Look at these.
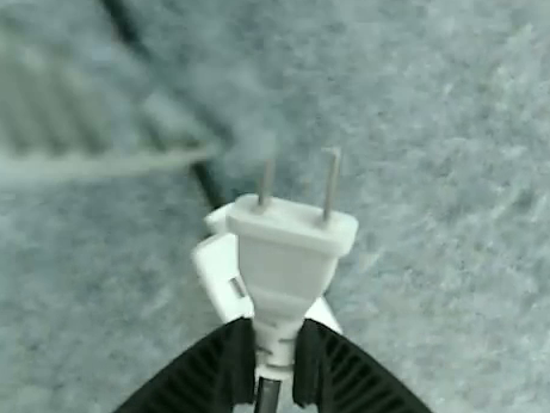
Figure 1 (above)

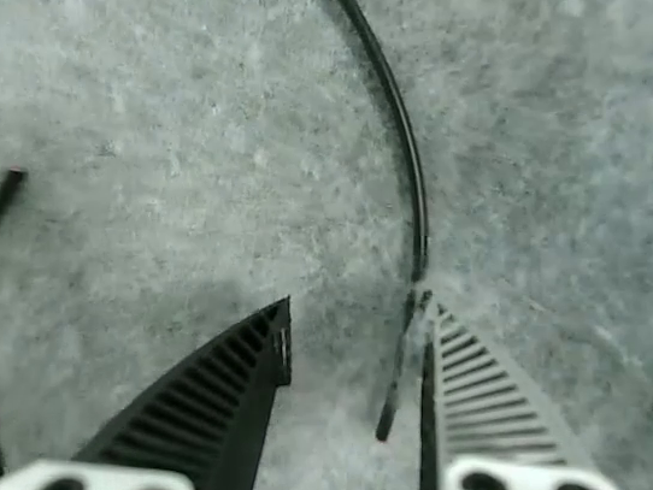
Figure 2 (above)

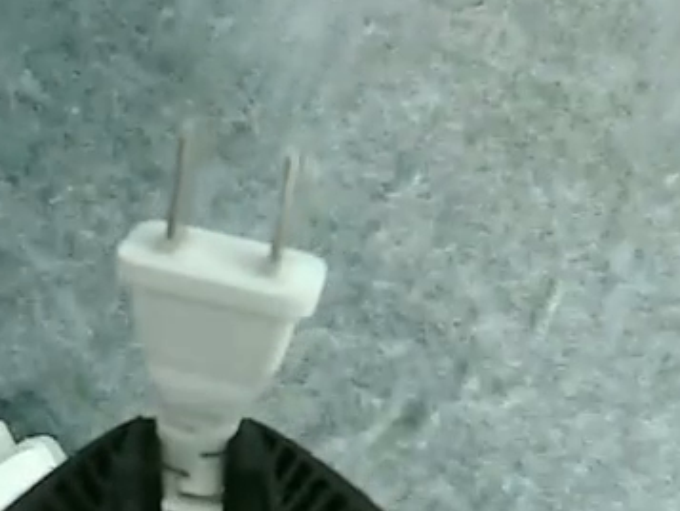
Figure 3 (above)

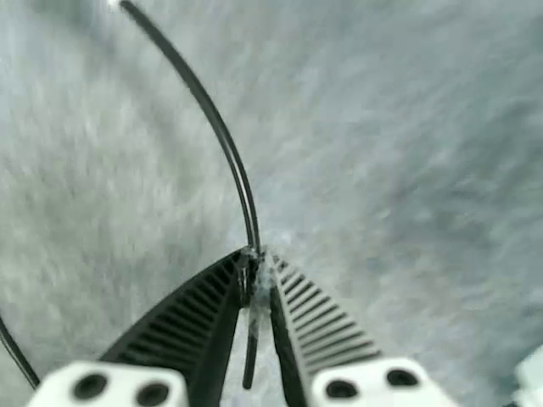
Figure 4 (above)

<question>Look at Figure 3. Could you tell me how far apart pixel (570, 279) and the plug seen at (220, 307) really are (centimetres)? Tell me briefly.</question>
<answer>Just about 14.4 centimeters.</answer>
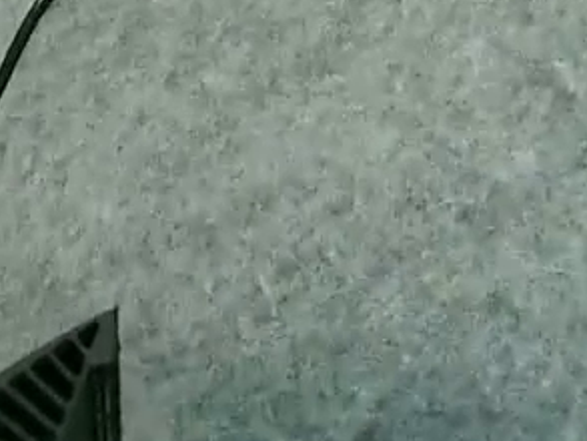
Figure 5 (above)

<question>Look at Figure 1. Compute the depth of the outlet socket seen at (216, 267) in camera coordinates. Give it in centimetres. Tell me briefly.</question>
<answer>It's about 16.4 centimeters away.</answer>
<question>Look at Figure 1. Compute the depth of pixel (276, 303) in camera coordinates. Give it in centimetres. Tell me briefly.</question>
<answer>That's 12.0 centimeters.</answer>
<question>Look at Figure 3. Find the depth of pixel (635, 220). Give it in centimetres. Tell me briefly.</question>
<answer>The camera is 23.9 centimeters from pixel (635, 220).</answer>
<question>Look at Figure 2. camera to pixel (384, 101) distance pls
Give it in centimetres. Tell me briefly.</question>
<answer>Around 12.9 centimeters.</answer>
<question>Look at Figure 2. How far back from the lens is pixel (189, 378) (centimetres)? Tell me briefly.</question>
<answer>The camera is 10.2 centimeters from pixel (189, 378).</answer>
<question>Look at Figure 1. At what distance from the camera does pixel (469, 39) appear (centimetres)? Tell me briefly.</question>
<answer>18.6 centimeters from the camera.</answer>
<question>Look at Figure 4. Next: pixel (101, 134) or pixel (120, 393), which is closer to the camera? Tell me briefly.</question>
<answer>Pixel (120, 393) is nearer.</answer>
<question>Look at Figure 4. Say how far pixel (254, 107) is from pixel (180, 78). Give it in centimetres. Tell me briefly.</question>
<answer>My estimate is 3.1 centimeters.</answer>
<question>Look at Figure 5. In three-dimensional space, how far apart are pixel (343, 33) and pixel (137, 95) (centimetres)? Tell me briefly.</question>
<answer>About 7.1 centimeters, straight-line.</answer>
